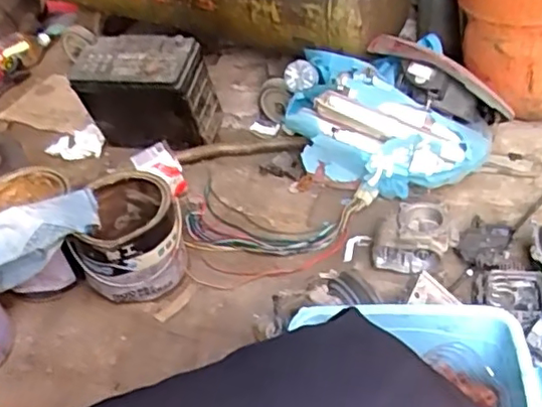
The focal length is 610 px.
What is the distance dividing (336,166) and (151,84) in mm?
377

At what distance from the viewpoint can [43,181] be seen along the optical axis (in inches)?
41.47

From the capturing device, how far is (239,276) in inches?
40.19

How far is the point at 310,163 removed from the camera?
1116 millimetres

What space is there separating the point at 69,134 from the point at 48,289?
1.588 feet

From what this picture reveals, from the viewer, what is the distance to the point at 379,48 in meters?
1.148

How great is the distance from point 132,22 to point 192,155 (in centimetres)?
48.4

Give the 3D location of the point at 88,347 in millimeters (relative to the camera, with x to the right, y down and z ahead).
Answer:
(-281, 221, 956)

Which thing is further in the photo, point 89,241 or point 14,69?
point 14,69

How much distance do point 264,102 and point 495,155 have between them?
51.7 cm

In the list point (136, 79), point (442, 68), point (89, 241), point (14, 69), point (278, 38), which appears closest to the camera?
point (89, 241)

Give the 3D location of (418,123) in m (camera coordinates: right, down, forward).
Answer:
(0.257, -0.139, 1.049)

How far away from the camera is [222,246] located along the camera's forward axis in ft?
3.525

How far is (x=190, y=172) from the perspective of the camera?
1.235 m

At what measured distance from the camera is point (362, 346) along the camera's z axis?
0.323m

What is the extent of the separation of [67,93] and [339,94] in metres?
0.789

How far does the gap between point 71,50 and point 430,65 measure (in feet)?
3.320

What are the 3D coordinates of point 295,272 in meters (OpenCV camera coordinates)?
(0.040, 0.113, 1.000)

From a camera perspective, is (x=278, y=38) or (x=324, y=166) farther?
(x=278, y=38)

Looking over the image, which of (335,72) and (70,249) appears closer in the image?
(70,249)

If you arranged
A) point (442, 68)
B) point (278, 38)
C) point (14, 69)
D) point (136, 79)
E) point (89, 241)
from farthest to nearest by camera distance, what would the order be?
1. point (14, 69)
2. point (278, 38)
3. point (136, 79)
4. point (442, 68)
5. point (89, 241)

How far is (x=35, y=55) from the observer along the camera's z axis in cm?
168.0

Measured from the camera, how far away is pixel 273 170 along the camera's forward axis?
1.201 metres
